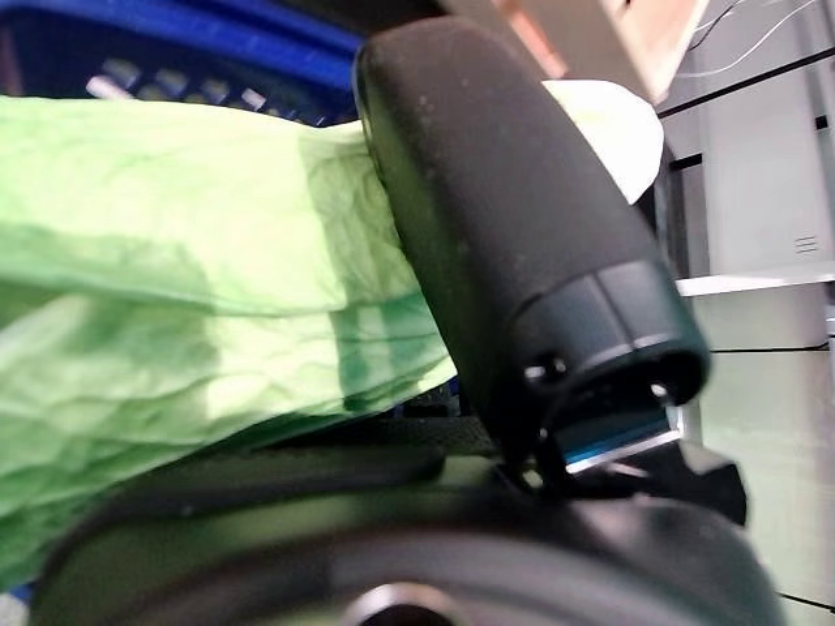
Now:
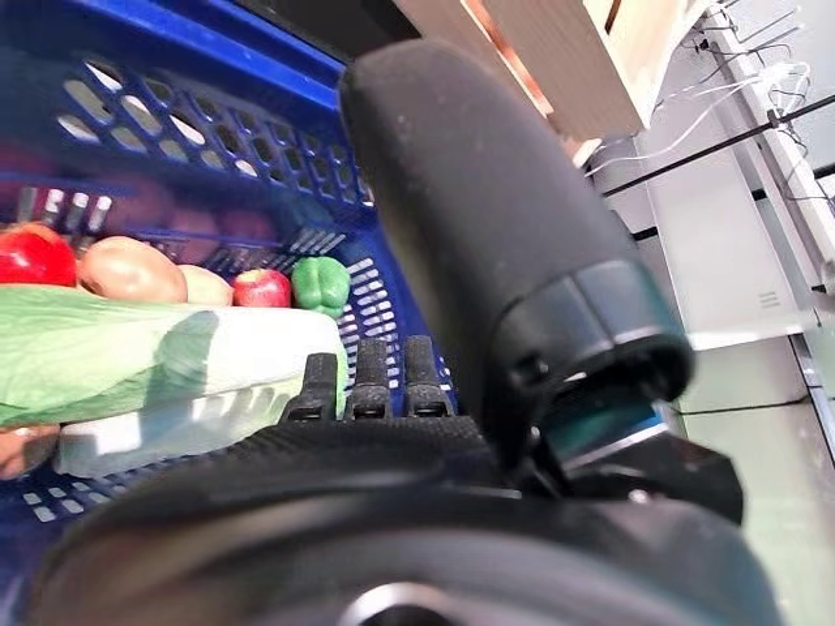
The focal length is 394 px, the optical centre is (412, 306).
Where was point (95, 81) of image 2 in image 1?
[116, 76]
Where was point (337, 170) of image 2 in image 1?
hidden
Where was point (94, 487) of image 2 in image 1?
hidden
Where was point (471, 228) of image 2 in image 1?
moved
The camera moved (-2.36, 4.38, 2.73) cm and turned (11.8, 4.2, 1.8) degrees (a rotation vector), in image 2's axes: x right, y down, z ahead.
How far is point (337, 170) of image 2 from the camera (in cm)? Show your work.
Match in image 1: hidden, so can't triangulate
Depth ~ 34.9 cm
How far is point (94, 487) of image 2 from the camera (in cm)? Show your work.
Match in image 1: hidden, so can't triangulate
Depth ~ 27.9 cm
